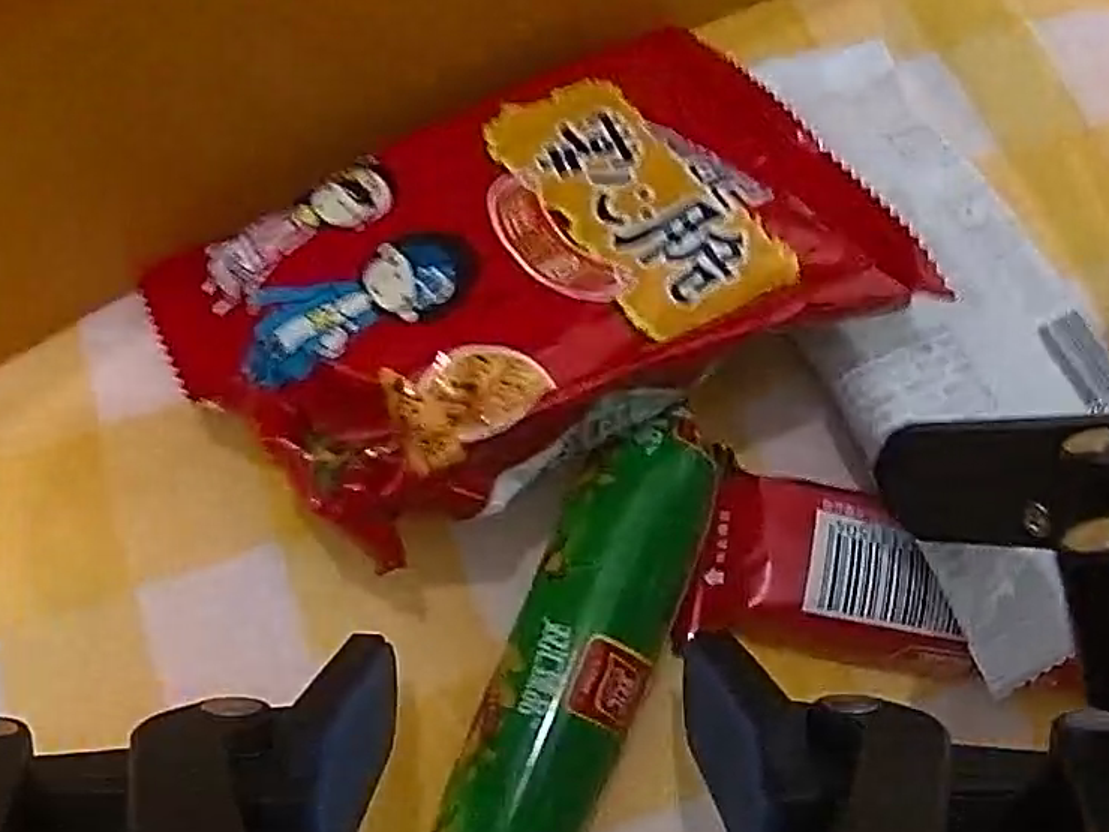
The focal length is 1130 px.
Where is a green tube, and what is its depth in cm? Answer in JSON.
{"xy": [586, 639], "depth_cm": 16.6}
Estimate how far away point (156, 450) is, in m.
0.195
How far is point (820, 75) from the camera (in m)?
0.232
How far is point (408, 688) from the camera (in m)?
0.181
